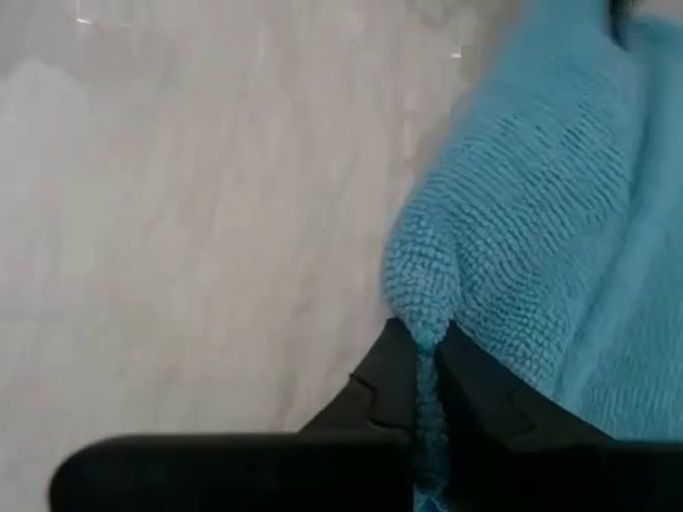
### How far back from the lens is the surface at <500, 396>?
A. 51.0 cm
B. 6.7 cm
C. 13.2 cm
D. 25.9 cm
B.

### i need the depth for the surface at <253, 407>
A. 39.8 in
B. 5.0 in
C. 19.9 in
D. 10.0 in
B.

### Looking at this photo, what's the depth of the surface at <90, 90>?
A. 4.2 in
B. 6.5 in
B.

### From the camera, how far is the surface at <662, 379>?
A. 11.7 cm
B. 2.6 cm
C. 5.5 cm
A.

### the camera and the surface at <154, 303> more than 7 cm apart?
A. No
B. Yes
B.

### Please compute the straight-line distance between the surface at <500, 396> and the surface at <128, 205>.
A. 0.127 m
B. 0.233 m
A.

